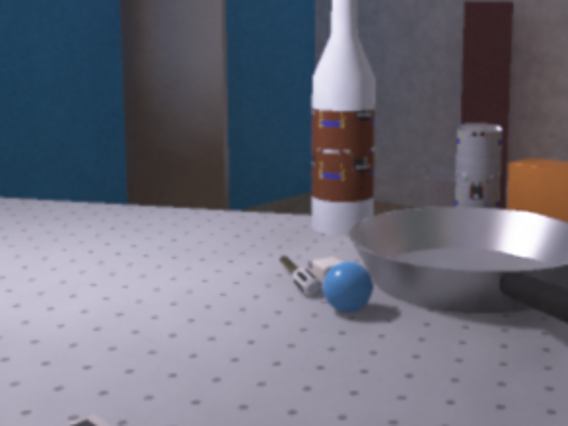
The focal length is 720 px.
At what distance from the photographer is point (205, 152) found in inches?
114.73

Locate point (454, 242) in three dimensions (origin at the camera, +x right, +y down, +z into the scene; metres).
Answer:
(0.191, 0.033, 0.793)

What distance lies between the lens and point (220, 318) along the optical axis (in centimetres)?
62.5

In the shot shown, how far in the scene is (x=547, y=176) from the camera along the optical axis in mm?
775

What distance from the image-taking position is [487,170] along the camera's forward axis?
31.98 inches

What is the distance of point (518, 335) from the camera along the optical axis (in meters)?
0.561

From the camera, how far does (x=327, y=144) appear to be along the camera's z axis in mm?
853

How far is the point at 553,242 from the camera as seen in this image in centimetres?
72.9

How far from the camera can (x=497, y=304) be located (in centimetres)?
60.1
